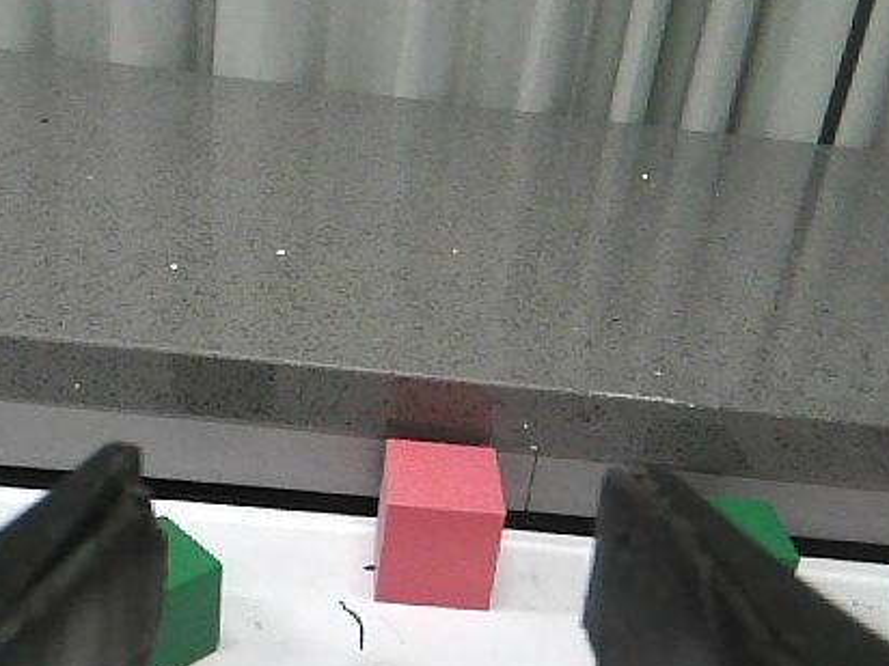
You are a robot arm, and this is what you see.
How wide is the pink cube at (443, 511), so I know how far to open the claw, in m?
Around 0.061 m, I'd say.

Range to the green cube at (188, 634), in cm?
About 47.9 cm.

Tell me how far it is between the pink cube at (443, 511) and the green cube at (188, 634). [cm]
Roughly 13.1 cm in a straight line.

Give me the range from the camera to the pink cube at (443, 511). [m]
Approximately 0.518 m.

